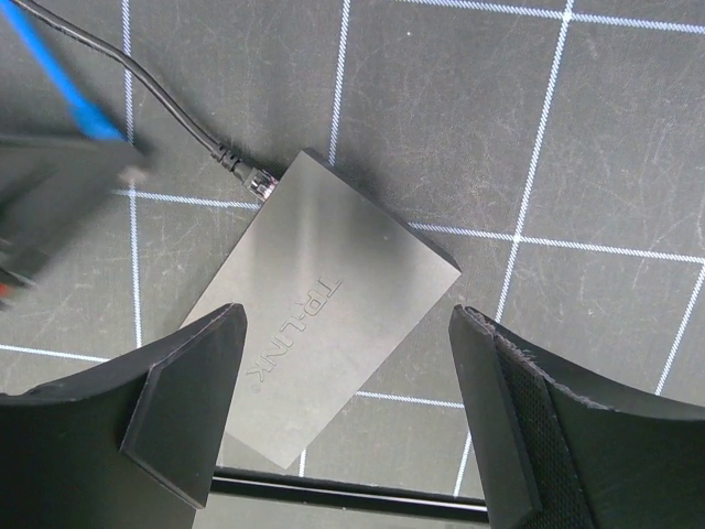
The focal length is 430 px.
<question>Estimate the distance from the camera to the spot at x=55, y=400. Report lengths in meters.</question>
<answer>0.062 m</answer>
<question>Estimate the distance from the camera to the spot at x=364, y=98. Report lengths in meters.</question>
<answer>0.216 m</answer>
<question>Estimate the distance from the camera to the spot at x=187, y=96. Report lengths in meters.</question>
<answer>0.220 m</answer>
<question>Estimate the distance from the camera to the spot at x=230, y=196. Report lengths in meters.</question>
<answer>0.235 m</answer>
<question>Estimate the distance from the camera to the spot at x=546, y=314. Report lengths in meters.</question>
<answer>0.244 m</answer>
<question>Estimate the distance from the camera to the spot at x=683, y=110. Report lengths in meters.</question>
<answer>0.208 m</answer>
<question>Depth to the spot at x=608, y=142, please. Report lengths in meters.</question>
<answer>0.215 m</answer>
